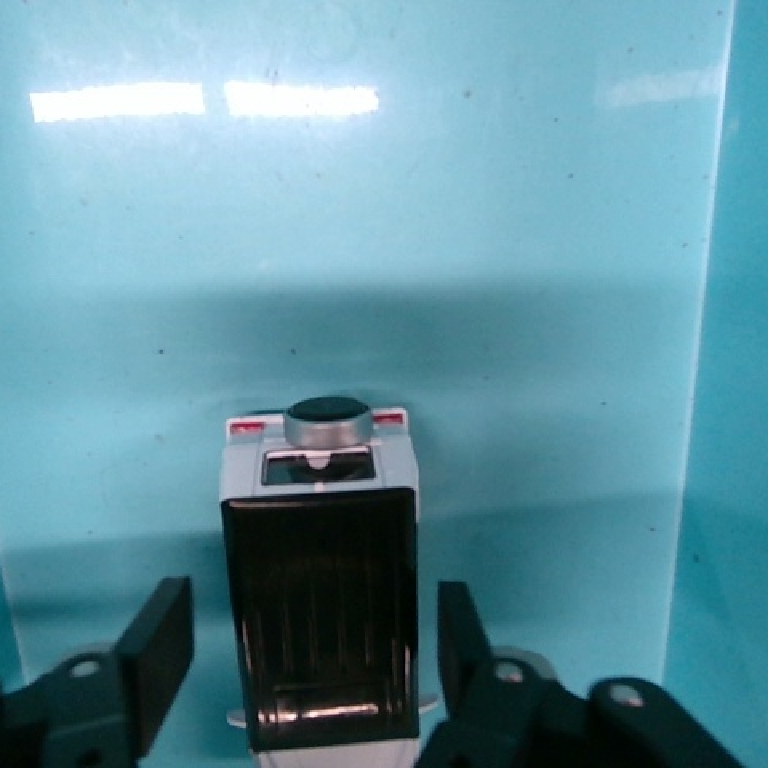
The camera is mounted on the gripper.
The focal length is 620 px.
The separation between the fingertips and the silver round knob at pixel (320, 423) measures 2 inches.
